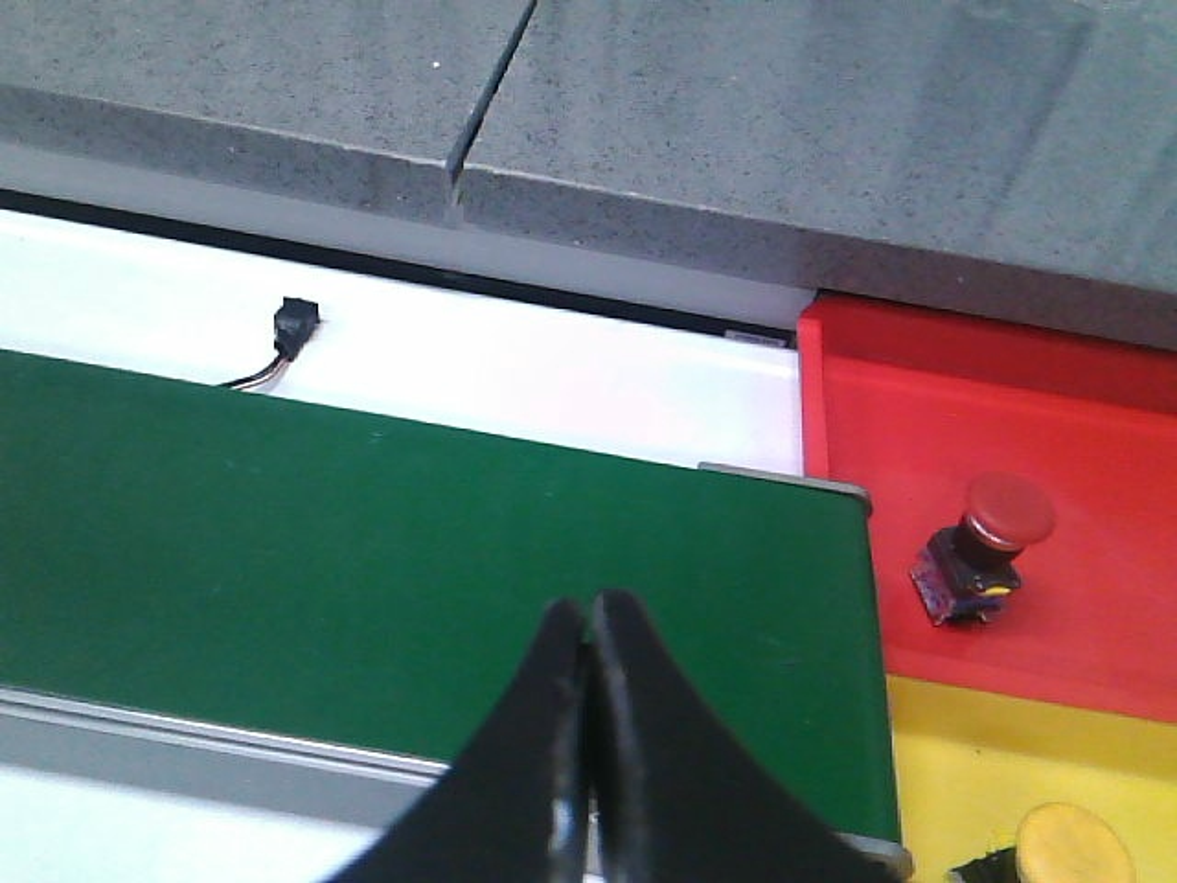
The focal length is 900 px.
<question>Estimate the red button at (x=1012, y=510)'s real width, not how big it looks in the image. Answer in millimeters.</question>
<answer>37 mm</answer>
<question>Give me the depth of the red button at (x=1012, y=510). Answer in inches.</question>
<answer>15.6 in</answer>
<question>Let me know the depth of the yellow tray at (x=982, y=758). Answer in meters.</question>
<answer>0.397 m</answer>
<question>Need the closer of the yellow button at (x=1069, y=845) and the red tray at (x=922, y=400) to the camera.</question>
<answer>the yellow button</answer>
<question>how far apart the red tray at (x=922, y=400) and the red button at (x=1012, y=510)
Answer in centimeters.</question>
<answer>16.6 cm</answer>
